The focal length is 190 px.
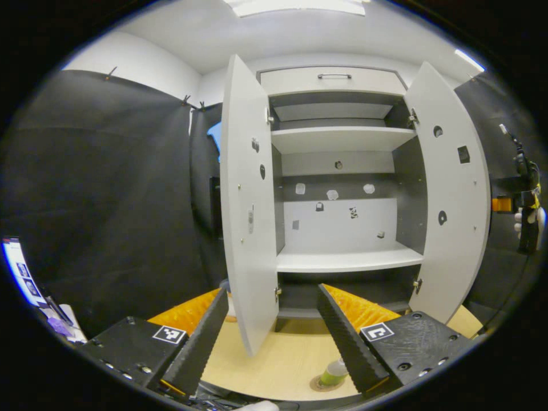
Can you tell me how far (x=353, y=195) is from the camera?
68.9cm

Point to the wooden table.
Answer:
(274, 365)

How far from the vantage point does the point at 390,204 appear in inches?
25.63

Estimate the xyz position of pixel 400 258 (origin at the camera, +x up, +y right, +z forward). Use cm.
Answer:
(-18.4, 38.7, 43.9)

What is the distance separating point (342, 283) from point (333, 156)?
23.96 inches

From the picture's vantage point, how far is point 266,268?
0.405 meters

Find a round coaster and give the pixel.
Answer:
[317,385]

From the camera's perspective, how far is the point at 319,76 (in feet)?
1.399

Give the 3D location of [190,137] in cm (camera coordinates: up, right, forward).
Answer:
(50.5, -54.0, 102.6)

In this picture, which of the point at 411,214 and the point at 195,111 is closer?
the point at 411,214

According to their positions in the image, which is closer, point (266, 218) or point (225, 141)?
point (225, 141)

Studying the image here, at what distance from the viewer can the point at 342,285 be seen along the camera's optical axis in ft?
2.154

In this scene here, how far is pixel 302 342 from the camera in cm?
46.6

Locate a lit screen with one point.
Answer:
[20,272]

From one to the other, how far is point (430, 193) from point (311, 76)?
54.2cm

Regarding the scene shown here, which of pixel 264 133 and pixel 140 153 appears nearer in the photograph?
pixel 264 133

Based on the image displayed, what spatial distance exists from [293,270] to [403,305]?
42.8 centimetres

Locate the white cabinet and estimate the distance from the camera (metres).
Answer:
(342, 260), 0.516 metres

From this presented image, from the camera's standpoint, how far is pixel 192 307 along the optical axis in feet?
0.346

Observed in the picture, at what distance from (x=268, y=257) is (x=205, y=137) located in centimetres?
98.3

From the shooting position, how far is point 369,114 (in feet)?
1.925
